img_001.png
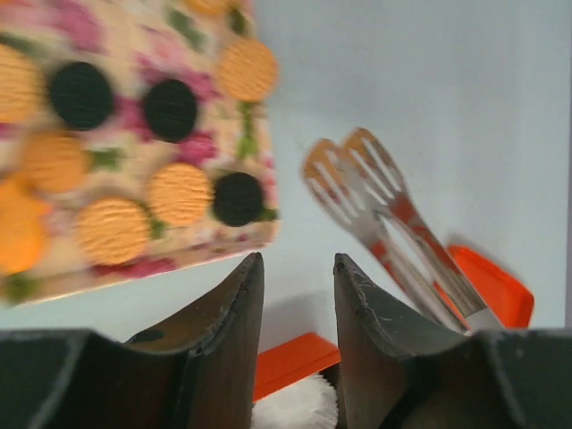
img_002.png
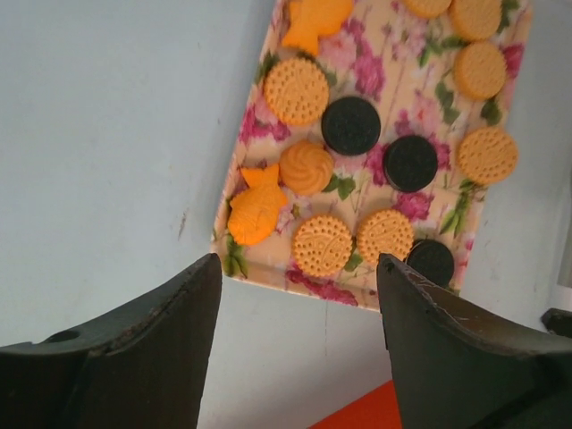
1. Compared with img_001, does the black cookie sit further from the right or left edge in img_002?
left
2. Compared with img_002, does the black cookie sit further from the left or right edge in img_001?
right
